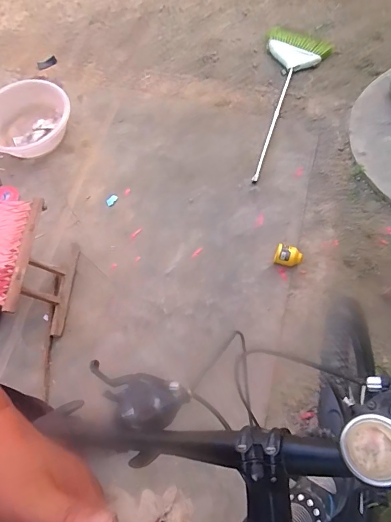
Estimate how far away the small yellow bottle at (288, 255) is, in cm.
119.6
